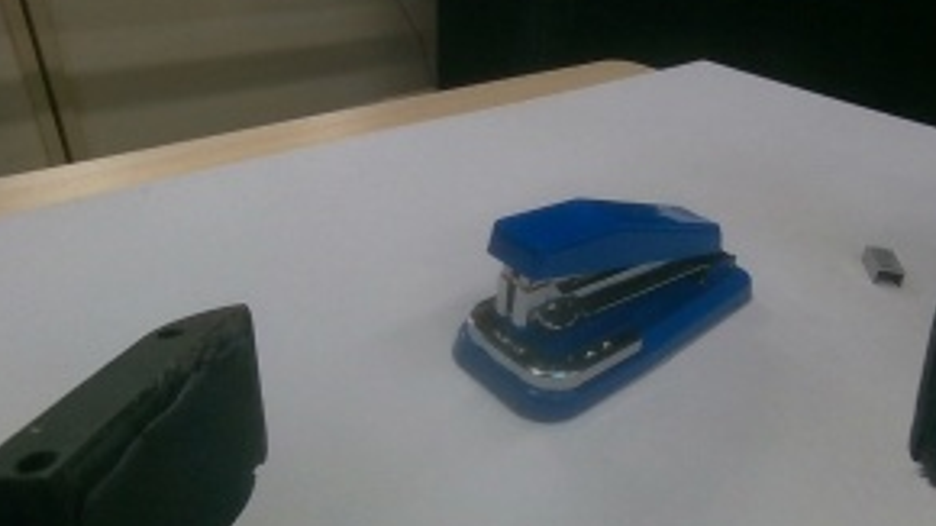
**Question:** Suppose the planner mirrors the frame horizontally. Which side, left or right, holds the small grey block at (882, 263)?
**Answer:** left

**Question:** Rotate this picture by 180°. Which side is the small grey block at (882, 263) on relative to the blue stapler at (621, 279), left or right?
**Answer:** left

